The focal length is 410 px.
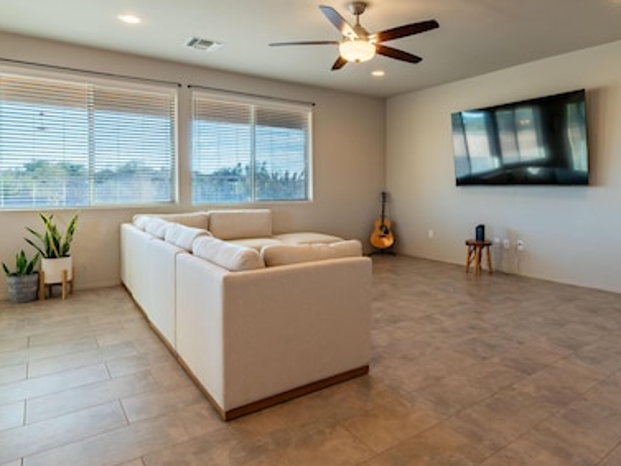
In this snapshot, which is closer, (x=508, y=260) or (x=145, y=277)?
(x=145, y=277)

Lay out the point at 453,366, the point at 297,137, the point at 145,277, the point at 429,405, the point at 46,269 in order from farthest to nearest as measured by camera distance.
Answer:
the point at 297,137 → the point at 46,269 → the point at 145,277 → the point at 453,366 → the point at 429,405

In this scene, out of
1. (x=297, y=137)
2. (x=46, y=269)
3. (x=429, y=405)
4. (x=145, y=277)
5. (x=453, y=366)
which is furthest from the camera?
(x=297, y=137)

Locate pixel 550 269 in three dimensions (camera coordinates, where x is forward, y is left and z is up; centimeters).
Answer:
(481, -304, -45)

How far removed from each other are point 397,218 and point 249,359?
5.32 metres

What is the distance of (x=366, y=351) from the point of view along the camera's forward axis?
8.59 feet

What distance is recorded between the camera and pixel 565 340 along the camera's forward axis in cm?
302

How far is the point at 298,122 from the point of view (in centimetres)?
636

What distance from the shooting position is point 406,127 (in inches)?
265

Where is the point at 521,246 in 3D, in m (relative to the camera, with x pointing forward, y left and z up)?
(5.12, -2.82, -0.16)

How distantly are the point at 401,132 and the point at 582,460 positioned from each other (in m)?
5.83

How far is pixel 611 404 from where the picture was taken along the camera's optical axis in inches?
83.8

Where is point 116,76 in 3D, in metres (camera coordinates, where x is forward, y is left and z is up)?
(4.99, 2.24, 1.87)

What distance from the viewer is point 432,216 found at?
6.42 meters

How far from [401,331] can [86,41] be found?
14.7ft

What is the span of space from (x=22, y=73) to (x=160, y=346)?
3.44 m

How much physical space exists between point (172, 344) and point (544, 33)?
14.6ft

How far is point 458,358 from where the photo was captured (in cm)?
279

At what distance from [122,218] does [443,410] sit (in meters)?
4.38

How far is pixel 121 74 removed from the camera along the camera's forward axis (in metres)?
5.02

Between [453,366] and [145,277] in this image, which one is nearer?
[453,366]

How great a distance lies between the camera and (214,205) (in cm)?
583

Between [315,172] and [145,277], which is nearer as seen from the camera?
[145,277]
